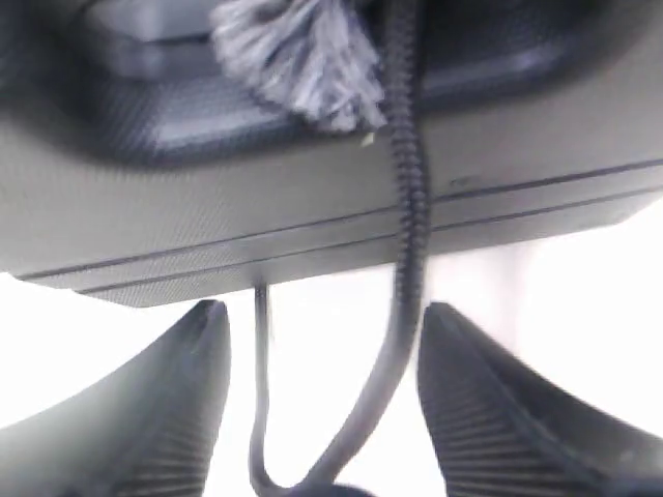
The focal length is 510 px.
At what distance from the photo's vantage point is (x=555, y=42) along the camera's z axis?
0.12 m

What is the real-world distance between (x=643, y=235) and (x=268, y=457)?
226mm

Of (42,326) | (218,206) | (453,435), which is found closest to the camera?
(453,435)

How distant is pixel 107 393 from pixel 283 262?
14.9 centimetres

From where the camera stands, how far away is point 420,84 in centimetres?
11.9

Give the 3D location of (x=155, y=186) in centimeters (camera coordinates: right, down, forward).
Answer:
(-4.4, -1.0, 13.1)

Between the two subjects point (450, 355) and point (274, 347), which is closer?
point (450, 355)

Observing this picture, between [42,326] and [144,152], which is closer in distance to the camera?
[144,152]

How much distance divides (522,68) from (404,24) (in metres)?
0.03

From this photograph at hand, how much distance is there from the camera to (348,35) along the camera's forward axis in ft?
0.39

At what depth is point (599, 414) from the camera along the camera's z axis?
0.07 meters

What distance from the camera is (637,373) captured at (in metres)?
0.25

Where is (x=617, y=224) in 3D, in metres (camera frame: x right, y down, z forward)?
(0.150, -0.001, 0.267)

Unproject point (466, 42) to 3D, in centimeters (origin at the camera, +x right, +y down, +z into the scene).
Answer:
(3.1, -4.1, 11.6)

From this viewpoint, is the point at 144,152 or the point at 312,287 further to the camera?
the point at 312,287

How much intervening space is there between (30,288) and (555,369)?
303 millimetres

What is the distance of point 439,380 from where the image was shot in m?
0.10

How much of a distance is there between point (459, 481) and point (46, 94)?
0.11 m

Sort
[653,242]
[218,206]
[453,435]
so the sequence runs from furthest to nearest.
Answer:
[653,242] > [218,206] > [453,435]

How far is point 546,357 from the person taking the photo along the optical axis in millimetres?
259

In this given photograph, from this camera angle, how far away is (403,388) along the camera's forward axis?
264 mm

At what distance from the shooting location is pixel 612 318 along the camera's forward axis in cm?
25.9

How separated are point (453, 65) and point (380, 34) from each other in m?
0.02
